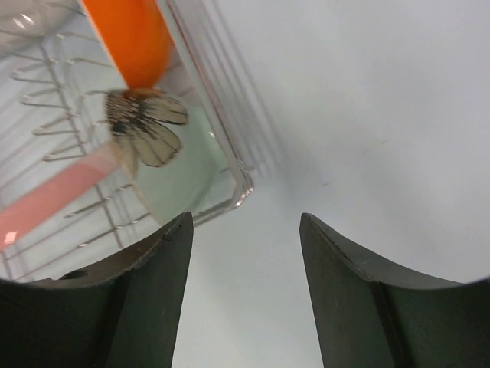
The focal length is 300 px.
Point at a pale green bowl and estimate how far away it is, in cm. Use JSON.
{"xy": [184, 172], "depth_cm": 21.9}
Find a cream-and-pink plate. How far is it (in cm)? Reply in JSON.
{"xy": [46, 202], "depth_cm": 18.3}
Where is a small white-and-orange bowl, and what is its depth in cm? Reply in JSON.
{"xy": [131, 39], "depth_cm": 21.8}
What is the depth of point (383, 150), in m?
0.26
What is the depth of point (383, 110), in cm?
25.8
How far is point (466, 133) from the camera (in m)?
0.24
